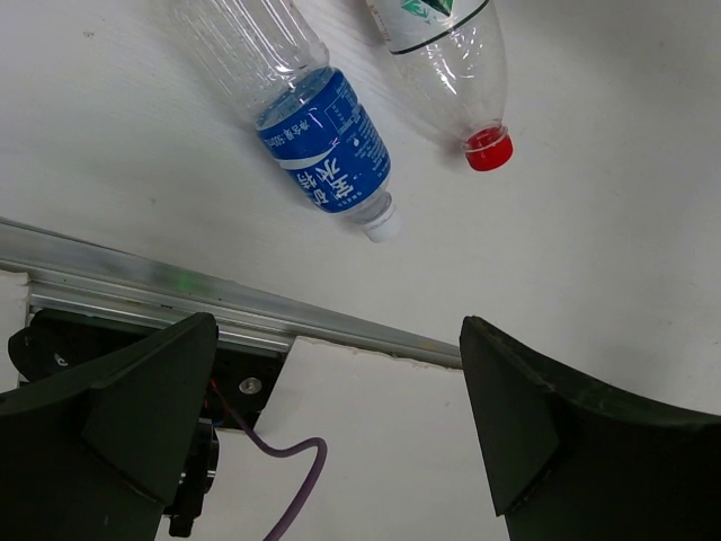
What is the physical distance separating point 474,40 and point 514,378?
216 mm

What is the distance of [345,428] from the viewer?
0.468 meters

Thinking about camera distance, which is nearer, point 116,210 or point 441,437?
point 116,210

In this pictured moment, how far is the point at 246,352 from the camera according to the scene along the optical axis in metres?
0.392

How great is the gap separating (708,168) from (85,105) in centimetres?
51.1

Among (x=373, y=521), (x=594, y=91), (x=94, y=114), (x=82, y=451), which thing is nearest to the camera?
(x=82, y=451)

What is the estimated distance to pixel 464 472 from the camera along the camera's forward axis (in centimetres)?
56.1

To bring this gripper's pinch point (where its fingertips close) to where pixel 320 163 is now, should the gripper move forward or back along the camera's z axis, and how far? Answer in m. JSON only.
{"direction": "forward", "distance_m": 0.109}

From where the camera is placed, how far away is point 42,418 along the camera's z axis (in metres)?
0.067

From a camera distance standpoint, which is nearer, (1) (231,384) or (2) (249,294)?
(2) (249,294)

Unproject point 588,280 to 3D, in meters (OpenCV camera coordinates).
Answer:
(0.238, 0.005, 0.441)

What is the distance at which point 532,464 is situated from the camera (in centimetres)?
9.2

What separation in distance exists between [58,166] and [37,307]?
116mm

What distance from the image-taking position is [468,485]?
578 millimetres

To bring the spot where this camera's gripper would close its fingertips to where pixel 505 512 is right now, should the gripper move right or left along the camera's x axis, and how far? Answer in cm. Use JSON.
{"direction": "right", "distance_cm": 4.3}

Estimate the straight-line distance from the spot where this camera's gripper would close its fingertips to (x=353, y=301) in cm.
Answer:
24.2

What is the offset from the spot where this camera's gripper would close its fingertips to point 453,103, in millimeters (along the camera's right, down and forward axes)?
(69, -125, 128)

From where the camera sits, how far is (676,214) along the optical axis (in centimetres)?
42.3

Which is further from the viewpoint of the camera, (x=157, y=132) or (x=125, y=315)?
(x=125, y=315)

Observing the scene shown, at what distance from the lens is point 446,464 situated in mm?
543

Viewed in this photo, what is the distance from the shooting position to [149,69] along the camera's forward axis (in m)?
0.269

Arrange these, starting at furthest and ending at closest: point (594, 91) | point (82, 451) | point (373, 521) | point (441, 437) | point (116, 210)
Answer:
point (373, 521), point (441, 437), point (594, 91), point (116, 210), point (82, 451)

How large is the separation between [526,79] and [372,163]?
150 millimetres

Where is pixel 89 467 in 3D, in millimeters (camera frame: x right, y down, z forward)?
(-48, 35, 80)

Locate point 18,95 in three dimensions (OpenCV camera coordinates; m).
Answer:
(-0.199, -0.107, 0.261)

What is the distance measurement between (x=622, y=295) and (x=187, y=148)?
444 mm

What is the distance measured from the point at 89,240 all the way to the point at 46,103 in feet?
0.306
